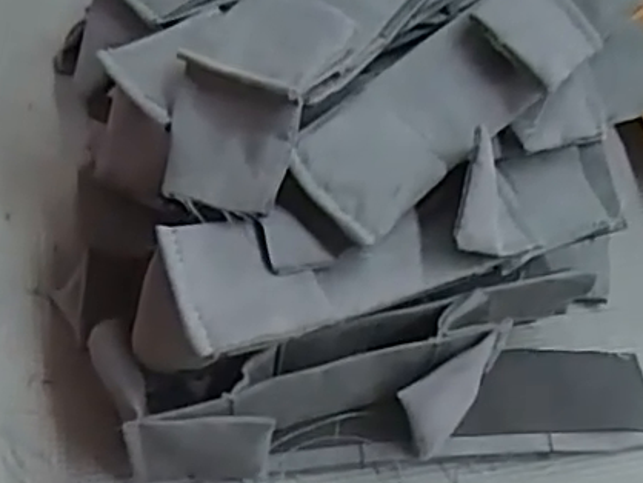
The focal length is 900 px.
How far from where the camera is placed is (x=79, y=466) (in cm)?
35.8

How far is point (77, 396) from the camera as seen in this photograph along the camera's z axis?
0.374 m

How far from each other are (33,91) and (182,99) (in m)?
0.197

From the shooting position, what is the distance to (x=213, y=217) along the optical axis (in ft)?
1.001

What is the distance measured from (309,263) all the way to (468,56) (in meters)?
0.108

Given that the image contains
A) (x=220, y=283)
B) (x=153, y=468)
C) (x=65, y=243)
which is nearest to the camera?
(x=220, y=283)

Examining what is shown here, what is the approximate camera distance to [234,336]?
291mm

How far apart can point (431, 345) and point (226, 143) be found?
0.107 m

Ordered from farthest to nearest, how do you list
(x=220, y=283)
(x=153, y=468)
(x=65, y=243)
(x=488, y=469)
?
(x=65, y=243) → (x=488, y=469) → (x=153, y=468) → (x=220, y=283)

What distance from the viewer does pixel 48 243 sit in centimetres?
41.5

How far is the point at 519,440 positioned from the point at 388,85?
0.156 meters

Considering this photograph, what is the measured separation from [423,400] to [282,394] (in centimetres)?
5.2

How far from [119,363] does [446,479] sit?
0.142m

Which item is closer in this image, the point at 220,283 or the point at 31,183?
the point at 220,283

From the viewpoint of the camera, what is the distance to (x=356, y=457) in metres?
0.359

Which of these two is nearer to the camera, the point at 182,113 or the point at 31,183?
the point at 182,113

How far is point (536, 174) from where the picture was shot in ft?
1.263

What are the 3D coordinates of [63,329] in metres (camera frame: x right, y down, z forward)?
(-0.110, 0.038, 0.387)

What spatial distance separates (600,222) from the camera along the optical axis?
1.255ft

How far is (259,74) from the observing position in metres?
0.291

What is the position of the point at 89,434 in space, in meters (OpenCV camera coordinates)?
(-0.094, 0.079, 0.367)

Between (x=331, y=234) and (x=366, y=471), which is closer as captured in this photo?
(x=331, y=234)

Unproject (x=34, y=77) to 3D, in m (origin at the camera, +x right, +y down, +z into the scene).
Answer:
(-0.153, -0.087, 0.485)
